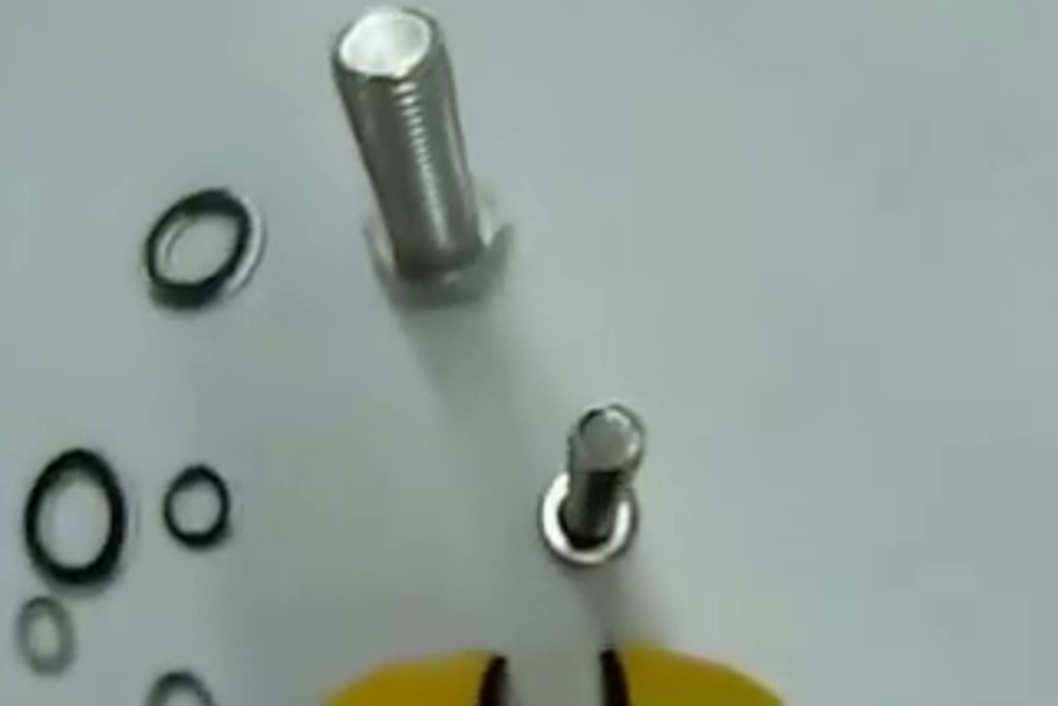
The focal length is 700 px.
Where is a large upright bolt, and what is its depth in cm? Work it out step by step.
Location: (410, 146)
Edges: (364, 154), (463, 129)
Span in pixels = sqrt((463 - 364)^2 + (154 - 129)^2) = 102 px
Real span ≈ 1.8 cm
Distance from the camera = focal length * real span / span in pixels = 700 * 1.8 / 102 = 12.4 cm
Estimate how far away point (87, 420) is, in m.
0.15
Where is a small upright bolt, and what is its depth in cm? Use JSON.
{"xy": [598, 473], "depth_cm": 9.1}
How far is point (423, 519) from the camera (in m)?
0.14
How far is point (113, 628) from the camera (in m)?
0.13
